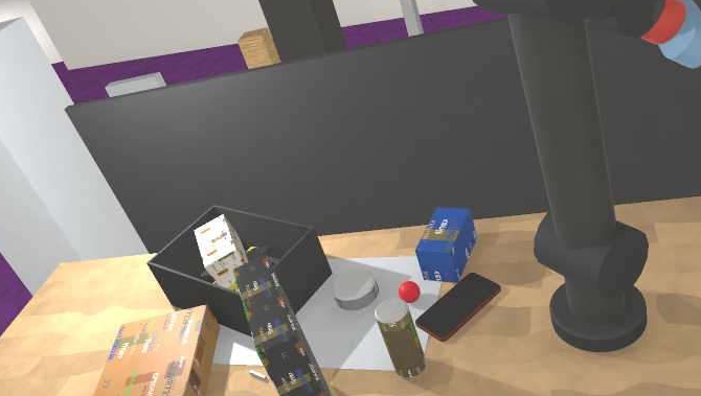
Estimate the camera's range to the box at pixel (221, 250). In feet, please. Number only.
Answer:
4.1
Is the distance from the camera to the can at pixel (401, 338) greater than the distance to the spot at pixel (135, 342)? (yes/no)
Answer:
No
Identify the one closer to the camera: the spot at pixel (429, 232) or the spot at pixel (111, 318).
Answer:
spot at pixel (429, 232)
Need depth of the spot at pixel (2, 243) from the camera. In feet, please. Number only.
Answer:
8.0
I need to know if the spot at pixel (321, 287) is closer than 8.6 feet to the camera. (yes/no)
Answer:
Yes
